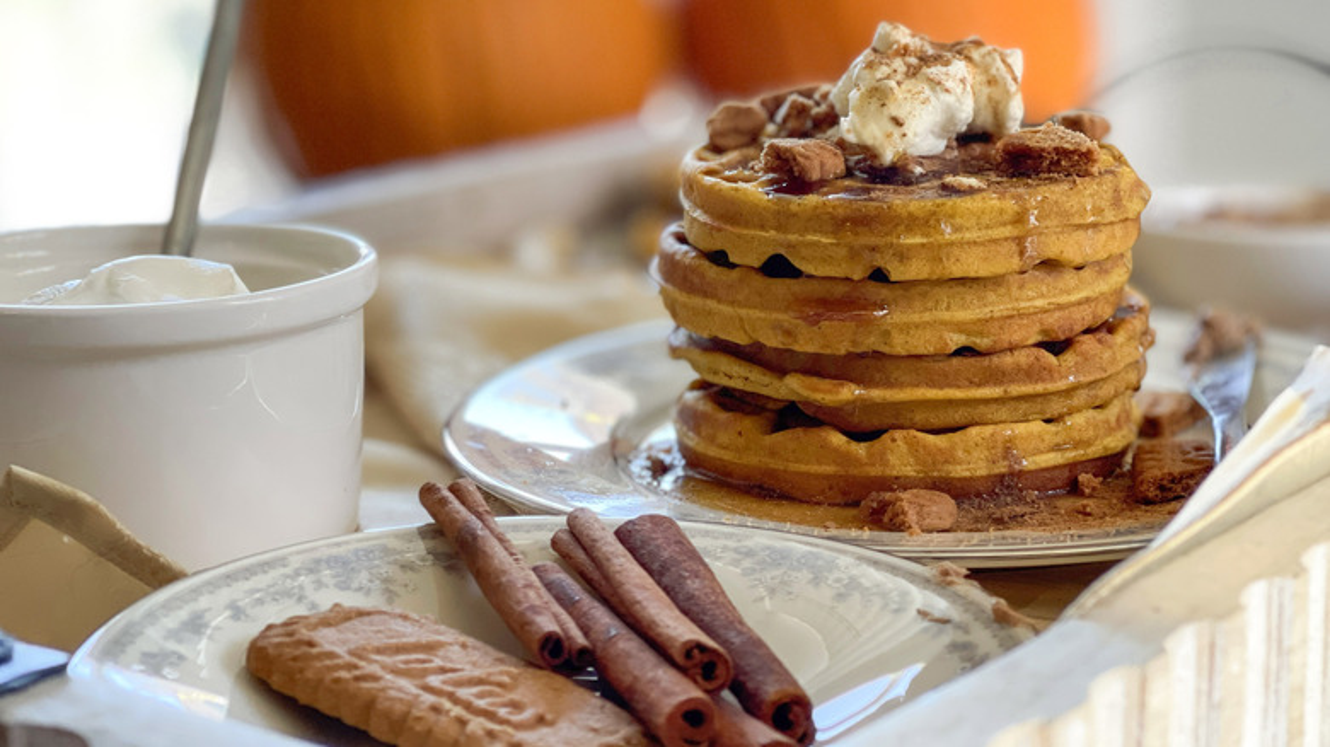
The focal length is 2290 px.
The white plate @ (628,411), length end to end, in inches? 7.8 in
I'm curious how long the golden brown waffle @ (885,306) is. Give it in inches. 3.8 in
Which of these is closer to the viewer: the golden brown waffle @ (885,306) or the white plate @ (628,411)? the golden brown waffle
